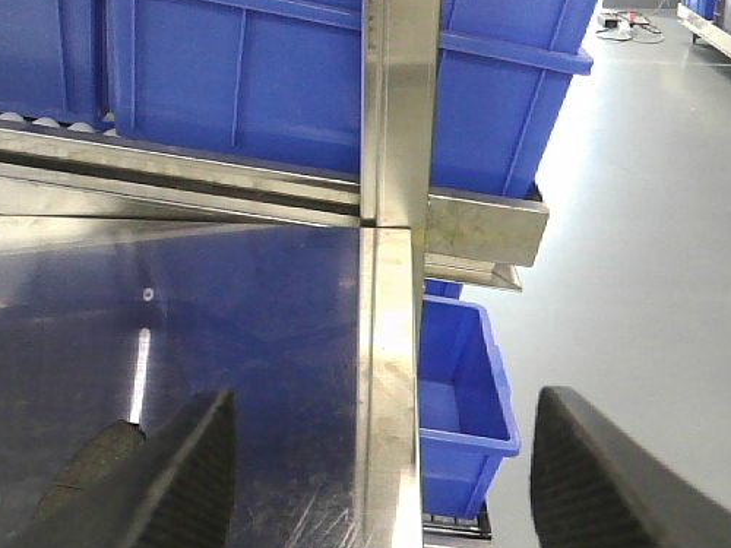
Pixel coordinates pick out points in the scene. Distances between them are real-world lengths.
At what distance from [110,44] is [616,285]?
5.748ft

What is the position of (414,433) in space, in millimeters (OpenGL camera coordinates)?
(31, -101, -460)

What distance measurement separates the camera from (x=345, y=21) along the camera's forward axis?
0.668m

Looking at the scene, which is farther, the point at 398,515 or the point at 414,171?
the point at 414,171

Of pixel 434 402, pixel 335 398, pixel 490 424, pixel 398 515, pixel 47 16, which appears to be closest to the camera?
pixel 398 515

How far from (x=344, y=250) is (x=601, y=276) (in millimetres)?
1681

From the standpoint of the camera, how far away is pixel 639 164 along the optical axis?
286.6 centimetres

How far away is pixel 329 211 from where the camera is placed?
720 mm

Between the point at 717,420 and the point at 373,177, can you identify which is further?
the point at 717,420

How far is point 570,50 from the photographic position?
69.5 cm

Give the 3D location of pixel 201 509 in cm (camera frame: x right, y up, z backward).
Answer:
(-2.2, -3.2, -9.9)

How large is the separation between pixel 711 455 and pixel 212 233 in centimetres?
131.9

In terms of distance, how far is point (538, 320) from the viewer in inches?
77.73

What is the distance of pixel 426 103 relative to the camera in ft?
2.055

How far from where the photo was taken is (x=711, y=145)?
301.8cm

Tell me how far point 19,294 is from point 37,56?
0.963 feet

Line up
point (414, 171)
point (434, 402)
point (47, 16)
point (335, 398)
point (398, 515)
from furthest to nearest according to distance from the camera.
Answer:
point (434, 402)
point (47, 16)
point (414, 171)
point (335, 398)
point (398, 515)

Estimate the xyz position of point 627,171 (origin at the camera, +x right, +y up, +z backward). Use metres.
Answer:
(1.027, 0.402, -2.813)

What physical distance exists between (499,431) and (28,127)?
78.1 cm

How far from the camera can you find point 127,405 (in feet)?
1.565

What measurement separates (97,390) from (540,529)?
16.79 inches

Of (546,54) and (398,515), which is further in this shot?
(546,54)

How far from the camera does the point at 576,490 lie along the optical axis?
10.0 centimetres
